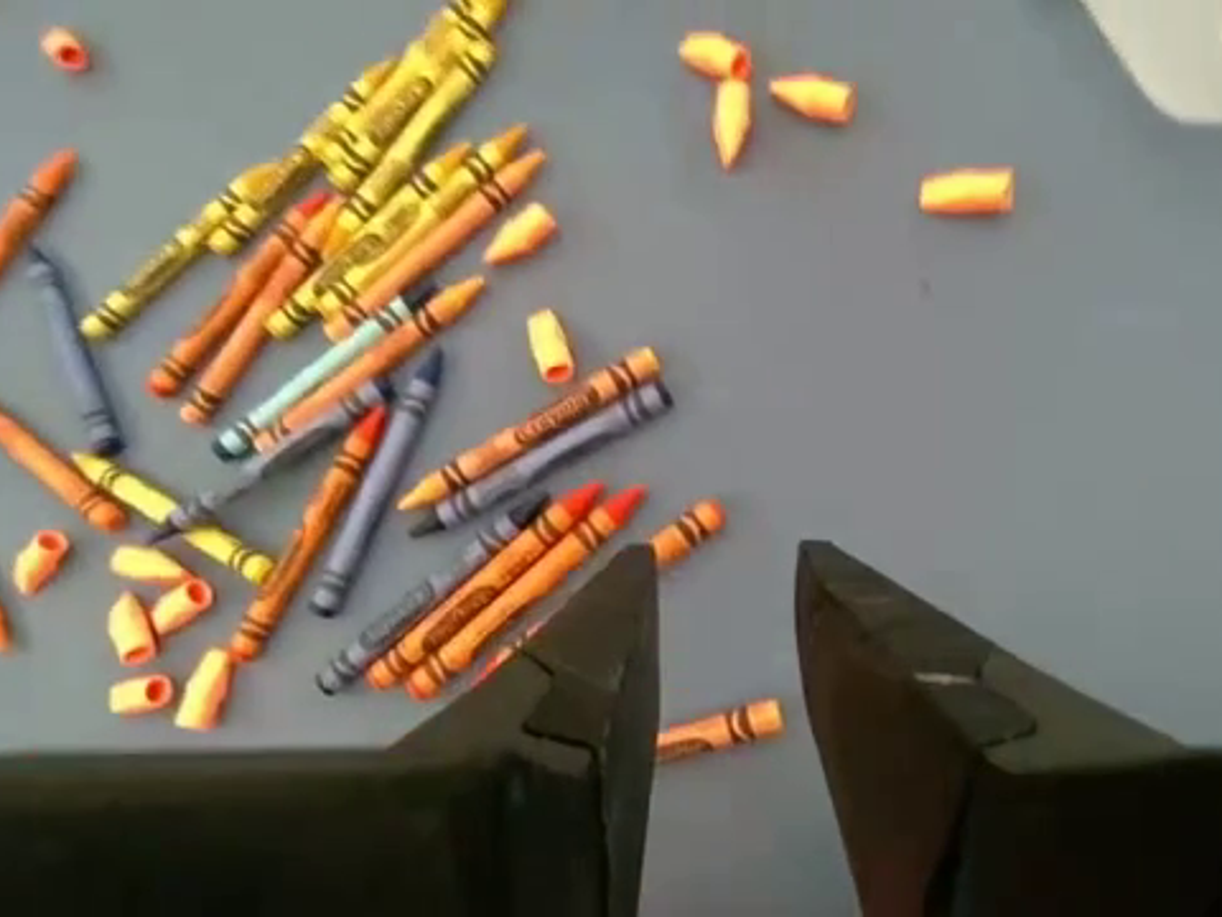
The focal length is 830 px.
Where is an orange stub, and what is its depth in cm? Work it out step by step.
Position in the image: (42, 559)
Edges: (16, 588), (63, 534)
Span in pixels = √((63 − 16)² + (588 − 534)²) = 72 px
True span ≈ 2.3 cm
Distance from the camera = focal length × true span ÷ span in pixels = 830 × 2.3 ÷ 72 = 26.5 cm
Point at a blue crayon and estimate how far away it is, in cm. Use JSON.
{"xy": [80, 370], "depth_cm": 29.2}
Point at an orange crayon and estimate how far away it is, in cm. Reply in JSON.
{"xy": [24, 212], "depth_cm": 30.8}
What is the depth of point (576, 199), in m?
0.268
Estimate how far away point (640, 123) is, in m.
0.268
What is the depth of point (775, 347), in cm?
24.6
